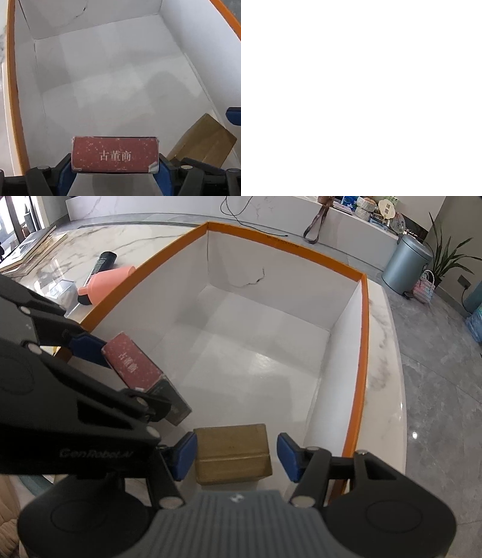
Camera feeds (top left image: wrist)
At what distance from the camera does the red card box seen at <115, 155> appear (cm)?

12.1 cm

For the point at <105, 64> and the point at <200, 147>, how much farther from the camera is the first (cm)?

10.5 cm

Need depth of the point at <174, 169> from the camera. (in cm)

10.3 cm

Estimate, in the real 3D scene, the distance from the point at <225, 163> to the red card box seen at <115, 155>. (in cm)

16.8 cm

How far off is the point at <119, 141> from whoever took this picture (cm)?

12.5 cm

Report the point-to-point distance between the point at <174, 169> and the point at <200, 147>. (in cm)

9.1 cm

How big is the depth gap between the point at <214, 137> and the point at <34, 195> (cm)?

11.6 cm

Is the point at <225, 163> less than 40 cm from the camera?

Yes

